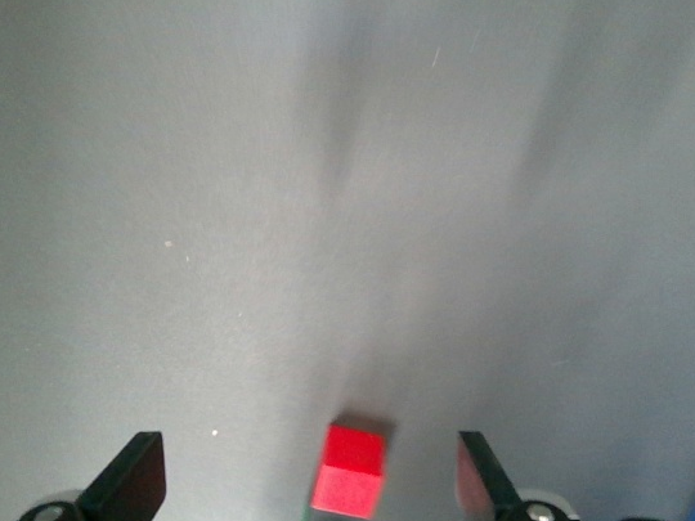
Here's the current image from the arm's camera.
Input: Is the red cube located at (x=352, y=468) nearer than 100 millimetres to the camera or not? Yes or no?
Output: No
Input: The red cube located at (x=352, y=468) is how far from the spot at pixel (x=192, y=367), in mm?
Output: Around 112 millimetres, point to point.
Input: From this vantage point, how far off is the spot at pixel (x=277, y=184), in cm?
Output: Maybe 25.3 centimetres.
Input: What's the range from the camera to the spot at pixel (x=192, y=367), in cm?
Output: It's about 29.8 centimetres away.
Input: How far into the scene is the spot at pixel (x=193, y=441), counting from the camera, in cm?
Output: 32.0 centimetres from the camera.
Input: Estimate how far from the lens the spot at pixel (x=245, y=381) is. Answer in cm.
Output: I'd estimate 30.0 centimetres.
